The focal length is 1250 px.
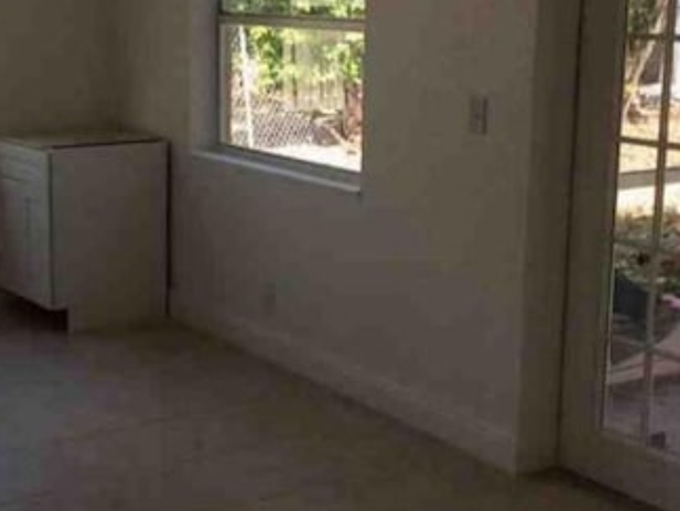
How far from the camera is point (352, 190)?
182 inches

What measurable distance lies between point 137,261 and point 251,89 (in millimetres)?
976

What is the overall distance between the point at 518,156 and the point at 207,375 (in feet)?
5.73

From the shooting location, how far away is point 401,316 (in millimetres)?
4445

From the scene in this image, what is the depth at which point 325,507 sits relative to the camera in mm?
3753

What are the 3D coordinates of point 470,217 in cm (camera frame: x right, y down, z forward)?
(42, -12, 409)

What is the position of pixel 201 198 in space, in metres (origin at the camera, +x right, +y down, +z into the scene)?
(-0.62, -0.25, 5.52)

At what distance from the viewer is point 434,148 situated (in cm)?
419

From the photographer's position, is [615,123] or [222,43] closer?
[615,123]

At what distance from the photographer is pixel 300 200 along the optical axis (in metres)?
4.91

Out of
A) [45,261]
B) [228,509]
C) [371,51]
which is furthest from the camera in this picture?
[45,261]

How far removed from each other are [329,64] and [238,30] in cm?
68

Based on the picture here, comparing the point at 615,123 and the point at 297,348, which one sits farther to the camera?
the point at 297,348

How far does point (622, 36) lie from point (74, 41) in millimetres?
3079

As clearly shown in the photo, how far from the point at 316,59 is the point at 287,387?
1.30 m

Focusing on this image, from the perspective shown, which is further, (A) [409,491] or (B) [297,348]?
(B) [297,348]

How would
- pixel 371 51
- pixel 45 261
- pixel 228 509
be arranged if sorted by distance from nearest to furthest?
1. pixel 228 509
2. pixel 371 51
3. pixel 45 261

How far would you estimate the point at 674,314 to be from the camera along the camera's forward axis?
365 centimetres

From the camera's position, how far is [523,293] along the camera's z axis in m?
3.93

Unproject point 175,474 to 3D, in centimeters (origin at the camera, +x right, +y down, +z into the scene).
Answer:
(-52, 70, 398)

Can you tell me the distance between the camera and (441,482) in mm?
3962

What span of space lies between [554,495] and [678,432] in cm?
44

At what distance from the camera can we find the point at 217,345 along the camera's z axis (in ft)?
17.6
